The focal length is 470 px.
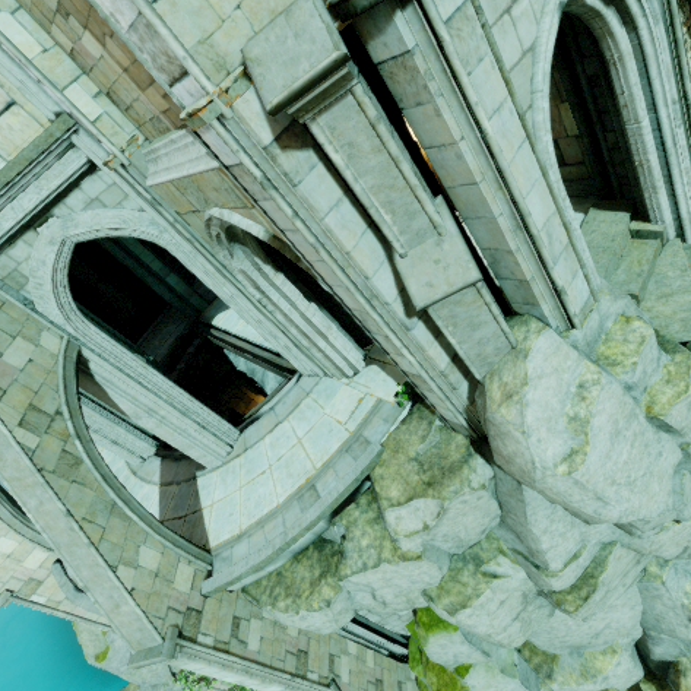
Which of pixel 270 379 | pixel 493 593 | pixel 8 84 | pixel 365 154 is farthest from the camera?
pixel 270 379

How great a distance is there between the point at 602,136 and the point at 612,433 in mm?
5521

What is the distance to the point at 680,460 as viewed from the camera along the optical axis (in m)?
6.60

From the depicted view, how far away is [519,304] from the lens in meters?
6.03

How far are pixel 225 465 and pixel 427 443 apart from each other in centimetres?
538

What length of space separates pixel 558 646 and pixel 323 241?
11136mm

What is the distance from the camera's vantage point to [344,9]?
3751 millimetres

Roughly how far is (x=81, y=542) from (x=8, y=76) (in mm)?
7298

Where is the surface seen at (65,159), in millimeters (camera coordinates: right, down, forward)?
(-4606, -3073, 7615)

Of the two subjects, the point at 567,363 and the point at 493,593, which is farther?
the point at 493,593

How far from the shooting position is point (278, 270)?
8.92 m

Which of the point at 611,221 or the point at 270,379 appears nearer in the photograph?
the point at 611,221

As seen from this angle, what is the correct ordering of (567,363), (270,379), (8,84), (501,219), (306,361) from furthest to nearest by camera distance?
(270,379) > (306,361) > (8,84) > (567,363) > (501,219)

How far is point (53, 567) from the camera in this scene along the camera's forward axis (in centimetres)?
1294

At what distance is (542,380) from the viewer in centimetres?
573

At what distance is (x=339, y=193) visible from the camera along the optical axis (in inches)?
200

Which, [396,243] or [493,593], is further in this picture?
[493,593]

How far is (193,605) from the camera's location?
9.03m

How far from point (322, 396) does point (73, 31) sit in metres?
7.83

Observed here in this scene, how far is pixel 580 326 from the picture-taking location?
19.7ft

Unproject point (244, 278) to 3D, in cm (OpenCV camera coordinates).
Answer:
(-191, -131, 887)

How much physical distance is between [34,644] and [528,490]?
48.9 metres

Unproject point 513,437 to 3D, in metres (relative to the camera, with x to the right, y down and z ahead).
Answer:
(2.12, 1.14, 5.93)
